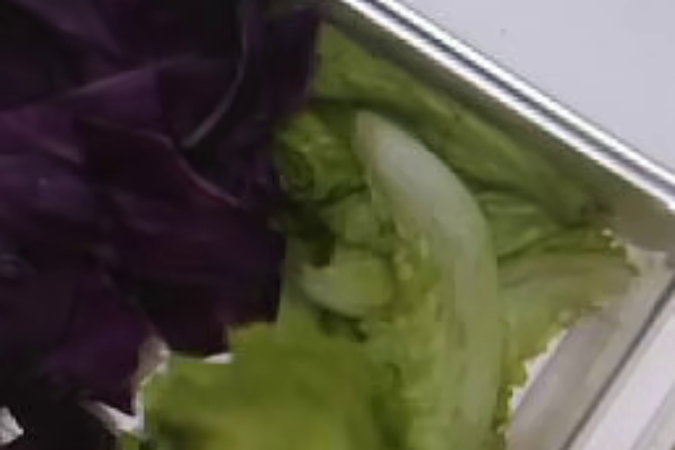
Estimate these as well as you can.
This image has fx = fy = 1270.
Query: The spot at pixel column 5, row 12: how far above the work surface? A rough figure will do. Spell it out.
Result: three centimetres
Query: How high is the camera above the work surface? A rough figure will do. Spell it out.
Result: twenty-nine centimetres
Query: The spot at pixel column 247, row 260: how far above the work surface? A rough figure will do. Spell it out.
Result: three centimetres
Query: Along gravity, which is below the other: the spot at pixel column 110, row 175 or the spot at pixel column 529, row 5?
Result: the spot at pixel column 529, row 5
